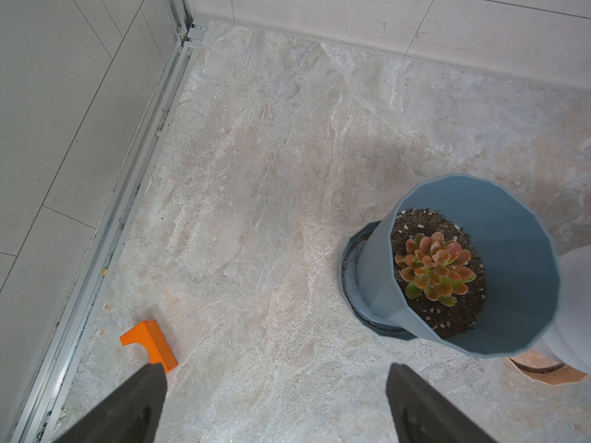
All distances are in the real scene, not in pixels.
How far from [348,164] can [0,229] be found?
40.9 cm

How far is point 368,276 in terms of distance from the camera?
0.257m

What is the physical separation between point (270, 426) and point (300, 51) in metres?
0.503

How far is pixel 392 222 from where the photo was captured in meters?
0.209

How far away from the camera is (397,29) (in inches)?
16.79

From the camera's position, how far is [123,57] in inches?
13.62

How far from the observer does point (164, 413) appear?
0.255m

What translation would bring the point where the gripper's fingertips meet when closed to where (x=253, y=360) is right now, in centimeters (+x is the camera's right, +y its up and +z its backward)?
(-4.3, -9.9, -18.8)

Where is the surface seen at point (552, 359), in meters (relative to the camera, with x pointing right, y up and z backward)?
(0.273, -0.139, -0.281)

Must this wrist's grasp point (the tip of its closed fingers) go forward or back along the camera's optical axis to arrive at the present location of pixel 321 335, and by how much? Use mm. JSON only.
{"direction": "forward", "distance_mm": 205}

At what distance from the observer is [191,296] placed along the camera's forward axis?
0.294 m

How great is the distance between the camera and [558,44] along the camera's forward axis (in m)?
0.414

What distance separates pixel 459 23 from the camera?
409 mm

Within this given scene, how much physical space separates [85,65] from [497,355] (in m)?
0.500

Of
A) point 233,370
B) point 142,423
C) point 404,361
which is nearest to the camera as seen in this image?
point 142,423

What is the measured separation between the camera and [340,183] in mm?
358

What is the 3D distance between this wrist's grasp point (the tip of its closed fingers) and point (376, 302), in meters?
0.186

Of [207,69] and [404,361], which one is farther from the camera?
[207,69]

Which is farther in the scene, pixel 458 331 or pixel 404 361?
pixel 404 361

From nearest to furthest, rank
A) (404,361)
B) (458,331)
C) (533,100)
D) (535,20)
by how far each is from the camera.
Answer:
(458,331), (404,361), (535,20), (533,100)

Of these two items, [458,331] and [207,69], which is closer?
[458,331]

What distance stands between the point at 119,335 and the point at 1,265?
136mm

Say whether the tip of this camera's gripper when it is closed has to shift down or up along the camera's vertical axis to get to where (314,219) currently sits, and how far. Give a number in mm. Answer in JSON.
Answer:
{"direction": "up", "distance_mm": 56}

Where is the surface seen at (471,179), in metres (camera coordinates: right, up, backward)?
(0.156, 0.034, -0.236)

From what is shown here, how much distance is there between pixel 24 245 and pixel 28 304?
0.226ft

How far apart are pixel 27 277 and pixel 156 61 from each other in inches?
13.99

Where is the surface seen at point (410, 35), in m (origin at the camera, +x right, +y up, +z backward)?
(0.185, 0.282, -0.432)
